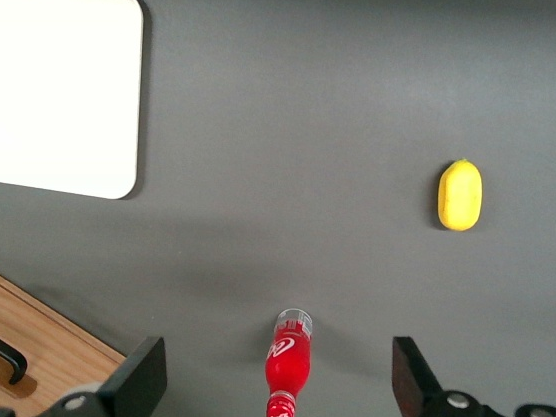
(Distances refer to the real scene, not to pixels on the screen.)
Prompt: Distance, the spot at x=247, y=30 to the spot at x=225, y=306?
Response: 0.374 metres

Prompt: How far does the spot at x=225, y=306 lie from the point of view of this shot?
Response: 0.560 metres

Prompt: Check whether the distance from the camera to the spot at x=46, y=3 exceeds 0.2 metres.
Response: Yes

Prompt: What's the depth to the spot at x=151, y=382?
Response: 0.131 metres

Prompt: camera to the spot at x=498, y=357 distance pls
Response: 0.526 metres

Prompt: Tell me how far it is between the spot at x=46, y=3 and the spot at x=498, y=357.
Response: 0.771 metres

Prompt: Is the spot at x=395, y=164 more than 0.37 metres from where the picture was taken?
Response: Yes

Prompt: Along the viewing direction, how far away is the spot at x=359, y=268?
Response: 0.526 metres

